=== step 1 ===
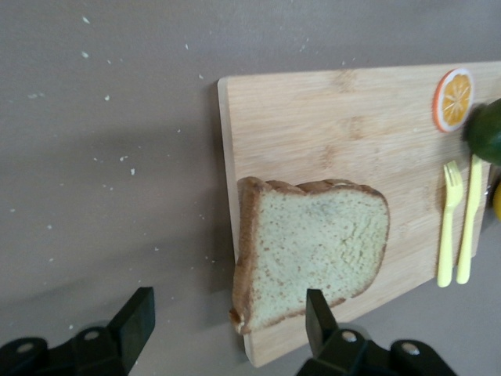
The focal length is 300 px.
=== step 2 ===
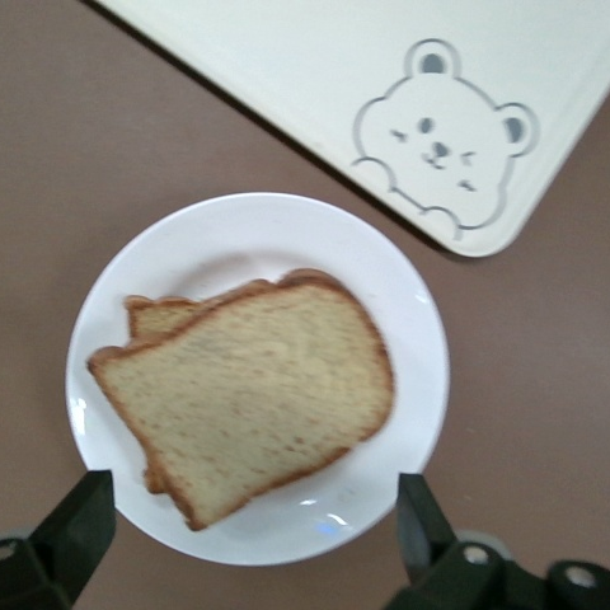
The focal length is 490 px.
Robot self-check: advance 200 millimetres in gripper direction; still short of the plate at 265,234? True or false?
false
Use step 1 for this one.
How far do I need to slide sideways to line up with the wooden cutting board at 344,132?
84 millimetres to the right
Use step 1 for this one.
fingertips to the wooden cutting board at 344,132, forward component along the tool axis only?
approx. 87 millimetres
